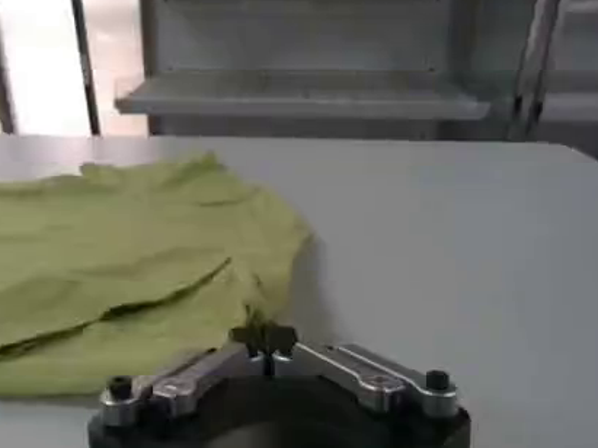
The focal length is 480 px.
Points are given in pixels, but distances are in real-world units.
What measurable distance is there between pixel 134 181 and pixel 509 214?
0.358 meters

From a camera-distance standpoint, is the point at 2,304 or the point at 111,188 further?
the point at 111,188

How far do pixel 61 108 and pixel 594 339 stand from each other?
6.284 ft

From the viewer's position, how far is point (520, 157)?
23.73 inches

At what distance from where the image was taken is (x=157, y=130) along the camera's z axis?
1563 millimetres

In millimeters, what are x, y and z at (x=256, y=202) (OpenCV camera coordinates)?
(-39, -19, 437)

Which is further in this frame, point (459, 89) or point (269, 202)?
point (459, 89)

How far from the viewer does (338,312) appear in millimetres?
307

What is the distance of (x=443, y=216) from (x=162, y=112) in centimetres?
90.8

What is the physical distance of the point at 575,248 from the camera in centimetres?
39.8

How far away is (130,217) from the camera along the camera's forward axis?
1.351ft

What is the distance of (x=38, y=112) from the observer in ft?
5.895

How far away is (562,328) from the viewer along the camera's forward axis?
0.303 m

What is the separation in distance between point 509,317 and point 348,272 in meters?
0.106

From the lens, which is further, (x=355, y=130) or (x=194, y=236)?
(x=355, y=130)

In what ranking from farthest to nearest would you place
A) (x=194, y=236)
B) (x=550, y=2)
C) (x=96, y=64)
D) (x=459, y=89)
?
(x=96, y=64) → (x=459, y=89) → (x=550, y=2) → (x=194, y=236)

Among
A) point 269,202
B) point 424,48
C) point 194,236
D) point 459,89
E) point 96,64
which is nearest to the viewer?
point 194,236

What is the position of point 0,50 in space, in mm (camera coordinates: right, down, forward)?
(-1119, -653, 1706)

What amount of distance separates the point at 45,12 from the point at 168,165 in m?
1.538

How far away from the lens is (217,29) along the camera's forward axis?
1.446 meters

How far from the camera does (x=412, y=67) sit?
58.96 inches

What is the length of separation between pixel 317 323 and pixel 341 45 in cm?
131.6

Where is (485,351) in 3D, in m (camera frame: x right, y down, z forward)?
(0.104, 0.072, 0.281)
